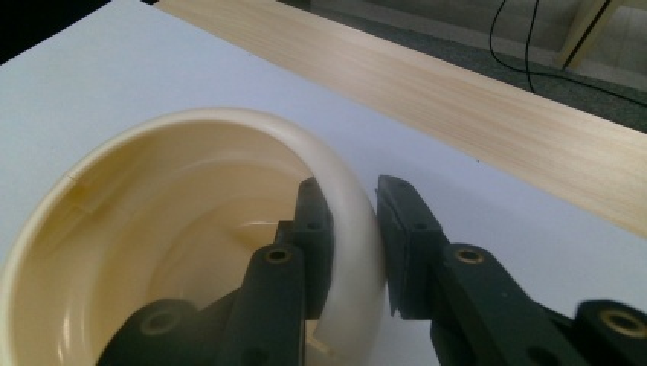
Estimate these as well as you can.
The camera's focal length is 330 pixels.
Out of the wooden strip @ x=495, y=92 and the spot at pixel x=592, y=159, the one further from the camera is the wooden strip @ x=495, y=92.
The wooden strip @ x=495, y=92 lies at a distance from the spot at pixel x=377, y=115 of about 10.9 centimeters.
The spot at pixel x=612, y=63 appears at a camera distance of 117.1 centimeters.
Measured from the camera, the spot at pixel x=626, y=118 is 108.5 centimeters away.
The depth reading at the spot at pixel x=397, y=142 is 21.9 centimeters.
